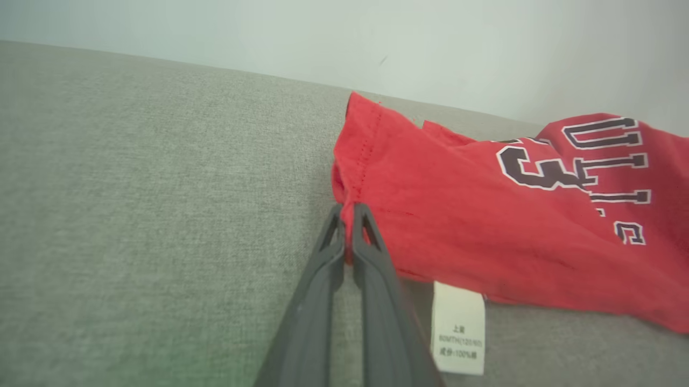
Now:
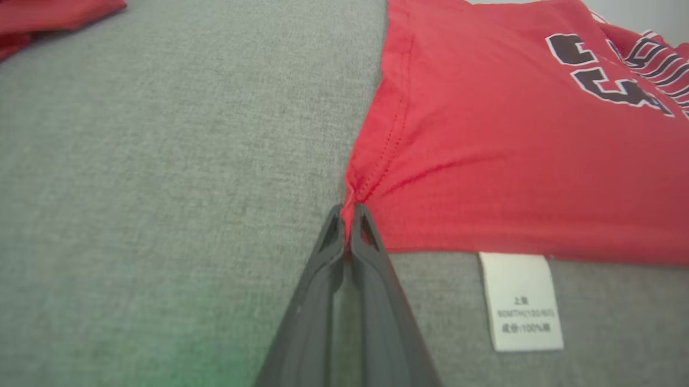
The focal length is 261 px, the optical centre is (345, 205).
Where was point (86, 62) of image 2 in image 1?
out of view
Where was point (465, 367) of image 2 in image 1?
out of view
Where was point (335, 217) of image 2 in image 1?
on the gripper
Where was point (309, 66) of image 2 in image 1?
[82, 256]
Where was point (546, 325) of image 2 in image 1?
moved
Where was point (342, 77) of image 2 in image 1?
[130, 271]
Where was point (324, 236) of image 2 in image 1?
on the gripper
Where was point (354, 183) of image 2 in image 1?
moved
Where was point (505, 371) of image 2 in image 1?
out of view
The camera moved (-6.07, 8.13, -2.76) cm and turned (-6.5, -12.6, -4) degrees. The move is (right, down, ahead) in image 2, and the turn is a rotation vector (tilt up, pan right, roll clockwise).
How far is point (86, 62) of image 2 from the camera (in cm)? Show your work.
In image 1: out of view, so can't triangulate
Depth ≈ 13.1 cm
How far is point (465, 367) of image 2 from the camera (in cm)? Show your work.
In image 1: out of view, so can't triangulate
Depth ≈ 8.3 cm
